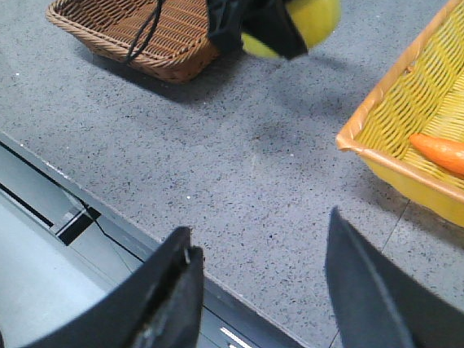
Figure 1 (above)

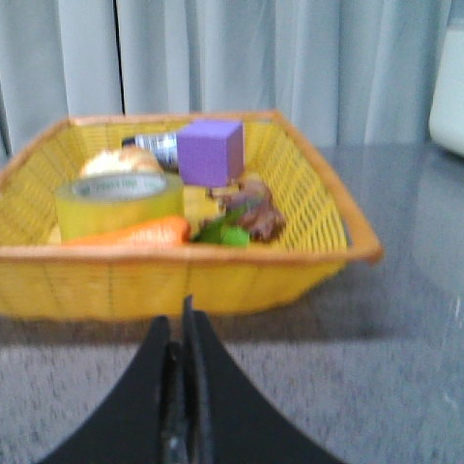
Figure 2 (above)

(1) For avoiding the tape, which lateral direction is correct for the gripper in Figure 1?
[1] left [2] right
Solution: [1]
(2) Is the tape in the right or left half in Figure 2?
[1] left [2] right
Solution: [1]
